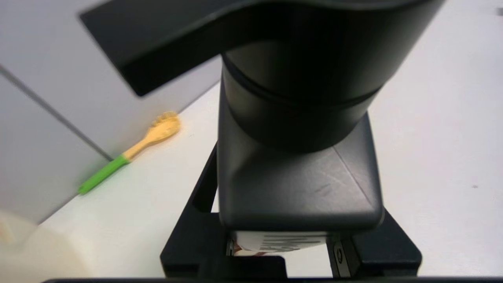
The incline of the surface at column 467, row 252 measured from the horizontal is 0°.
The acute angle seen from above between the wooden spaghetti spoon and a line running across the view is 47°.
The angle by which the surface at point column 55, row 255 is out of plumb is 2°.
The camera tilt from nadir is 37°.
